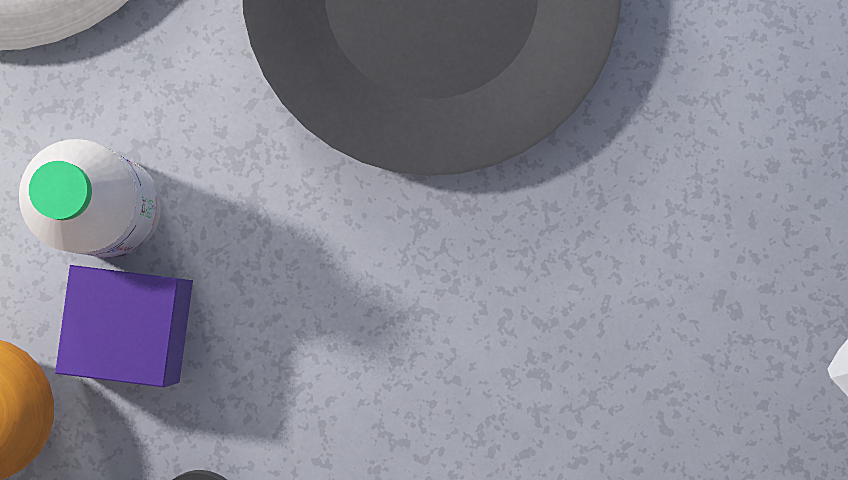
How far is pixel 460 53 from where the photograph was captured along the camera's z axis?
0.992 meters

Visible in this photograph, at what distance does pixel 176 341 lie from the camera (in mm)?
953

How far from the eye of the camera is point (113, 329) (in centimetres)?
92.7

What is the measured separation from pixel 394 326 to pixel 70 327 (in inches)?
7.50

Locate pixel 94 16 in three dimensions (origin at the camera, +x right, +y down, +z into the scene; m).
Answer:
(-0.194, -0.131, 0.975)

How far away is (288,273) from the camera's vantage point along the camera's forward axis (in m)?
0.990

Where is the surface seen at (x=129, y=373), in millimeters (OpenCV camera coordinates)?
(-164, 75, 926)

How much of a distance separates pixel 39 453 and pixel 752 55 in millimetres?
481

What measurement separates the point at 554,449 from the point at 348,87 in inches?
9.75

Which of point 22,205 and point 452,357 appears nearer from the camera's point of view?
point 22,205

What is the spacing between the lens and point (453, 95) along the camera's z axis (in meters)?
0.991

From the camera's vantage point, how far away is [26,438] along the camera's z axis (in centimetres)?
92.6

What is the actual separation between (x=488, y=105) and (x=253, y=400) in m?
0.224

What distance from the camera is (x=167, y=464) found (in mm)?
985

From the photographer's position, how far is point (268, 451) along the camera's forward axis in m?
0.986

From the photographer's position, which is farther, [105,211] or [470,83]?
[470,83]
